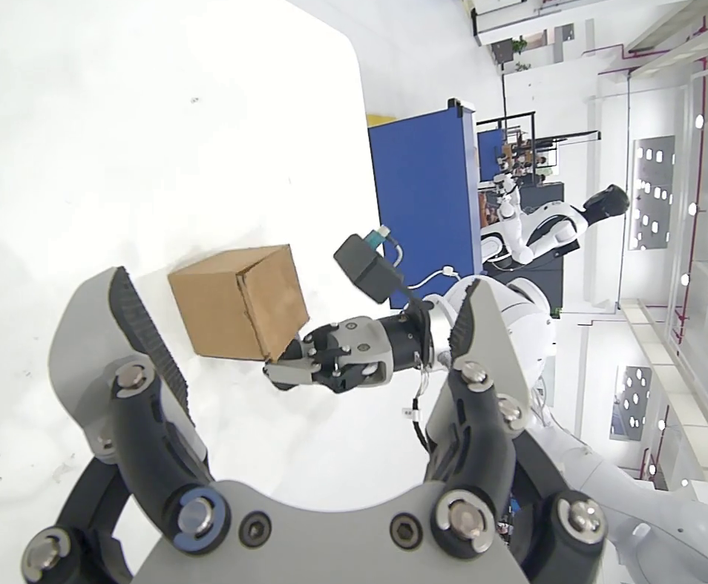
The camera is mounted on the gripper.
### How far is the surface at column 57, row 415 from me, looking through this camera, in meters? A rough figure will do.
0.22 meters.

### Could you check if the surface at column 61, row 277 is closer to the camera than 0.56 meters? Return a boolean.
True

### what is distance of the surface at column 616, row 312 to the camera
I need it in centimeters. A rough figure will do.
668 centimeters.

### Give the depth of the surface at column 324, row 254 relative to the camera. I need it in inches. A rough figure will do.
21 inches.

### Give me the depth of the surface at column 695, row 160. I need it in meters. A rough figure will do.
6.14 meters.

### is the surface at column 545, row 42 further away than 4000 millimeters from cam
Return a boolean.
True

